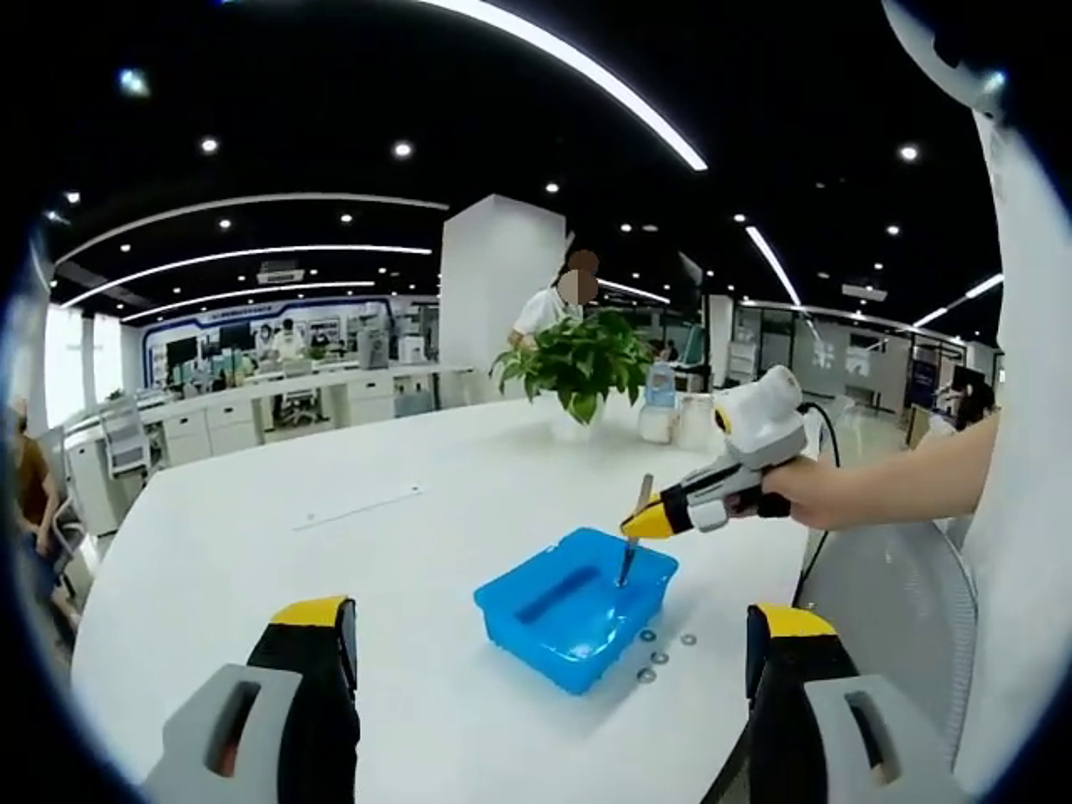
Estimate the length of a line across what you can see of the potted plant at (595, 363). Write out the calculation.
Actual size ≈ 33.0 cm
Opposite edges: (530, 398), (641, 339)
Size in pixels = √((641 - 530)² + (398 - 339)²) = 126 px
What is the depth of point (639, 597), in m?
0.339
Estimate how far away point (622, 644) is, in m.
0.257
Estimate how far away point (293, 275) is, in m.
3.955
